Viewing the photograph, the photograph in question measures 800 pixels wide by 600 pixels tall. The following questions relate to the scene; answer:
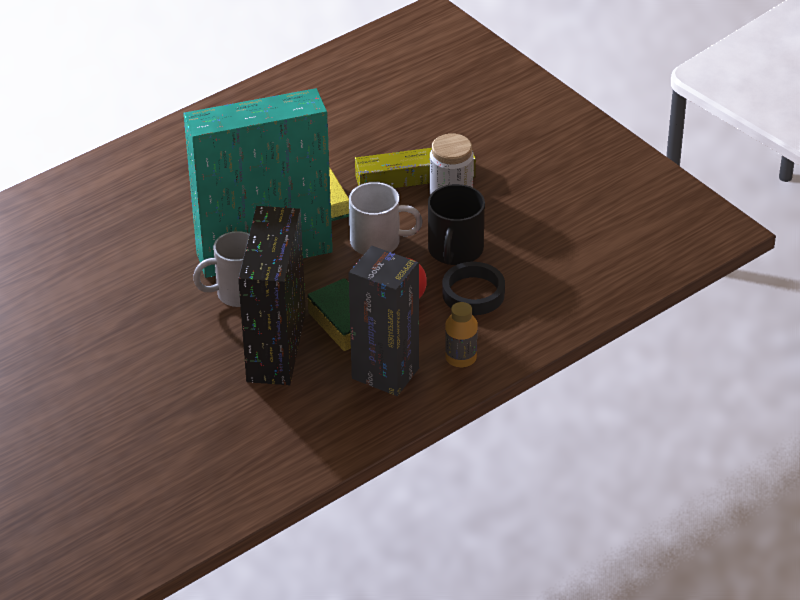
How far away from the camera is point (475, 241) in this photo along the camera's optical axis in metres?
3.378

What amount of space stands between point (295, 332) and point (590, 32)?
1.971 metres

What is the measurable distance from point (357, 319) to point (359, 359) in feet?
0.259

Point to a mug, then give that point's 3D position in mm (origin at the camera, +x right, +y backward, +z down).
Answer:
(456, 224), at (86, -3340, -115)

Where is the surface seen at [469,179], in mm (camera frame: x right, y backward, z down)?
(110, -3472, -191)

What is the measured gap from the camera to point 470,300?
10.829 ft

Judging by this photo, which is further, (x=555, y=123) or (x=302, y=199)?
(x=555, y=123)

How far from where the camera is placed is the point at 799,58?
4134mm

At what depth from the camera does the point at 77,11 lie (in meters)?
5.058

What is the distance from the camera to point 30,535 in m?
2.994

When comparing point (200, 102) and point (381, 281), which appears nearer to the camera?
point (381, 281)

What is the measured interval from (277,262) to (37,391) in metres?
0.416

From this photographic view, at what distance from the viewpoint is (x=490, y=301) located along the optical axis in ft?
10.831

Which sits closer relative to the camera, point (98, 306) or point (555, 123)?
point (98, 306)

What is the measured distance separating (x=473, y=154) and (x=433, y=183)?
0.079 metres

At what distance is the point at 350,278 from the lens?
3.076m

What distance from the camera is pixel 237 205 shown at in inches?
129.93

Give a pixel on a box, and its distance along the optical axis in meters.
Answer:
[384, 320], 3.095 meters

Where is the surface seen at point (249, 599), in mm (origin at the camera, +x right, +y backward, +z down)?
(-259, -3770, 515)
